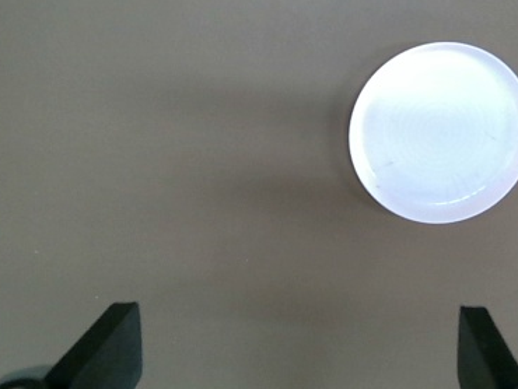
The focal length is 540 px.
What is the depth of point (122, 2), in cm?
51.8
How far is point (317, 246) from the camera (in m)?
0.58
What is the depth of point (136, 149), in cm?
54.8
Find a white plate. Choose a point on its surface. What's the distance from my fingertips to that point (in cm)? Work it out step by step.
Where the fingertips would meet: pixel (305, 319), depth ≈ 16.4 cm
White plate: pixel (441, 121), depth ≈ 55.0 cm
Ahead = object depth - fingertip depth = 55.0 - 16.4 = 38.6 cm
Right of the fingertips ≈ 11.3 cm
Down from the fingertips ≈ -6.1 cm
Straight-line distance = √(ahead² + right² + down²) = √(38.6² + 11.3² + (-6.1)²) = 40.7 cm
